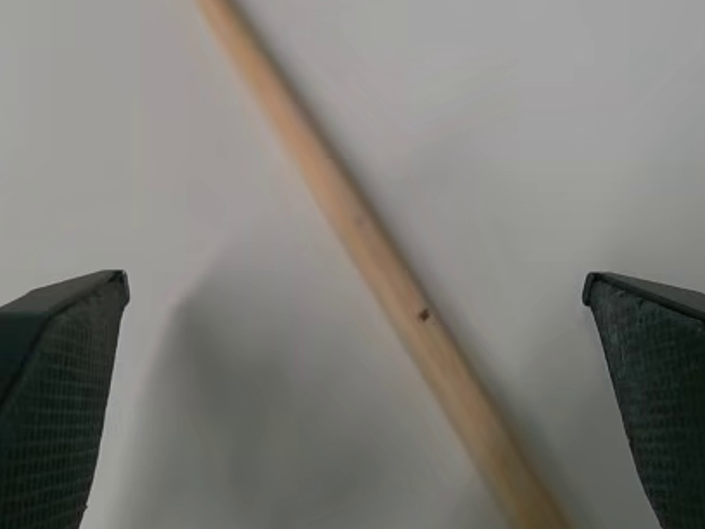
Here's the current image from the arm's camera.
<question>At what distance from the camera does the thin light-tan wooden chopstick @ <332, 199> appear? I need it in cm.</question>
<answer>12.7 cm</answer>
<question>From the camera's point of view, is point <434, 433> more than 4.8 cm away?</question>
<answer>yes</answer>
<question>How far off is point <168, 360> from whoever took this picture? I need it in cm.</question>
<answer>11.2 cm</answer>
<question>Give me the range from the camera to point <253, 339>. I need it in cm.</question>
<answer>11.4 cm</answer>
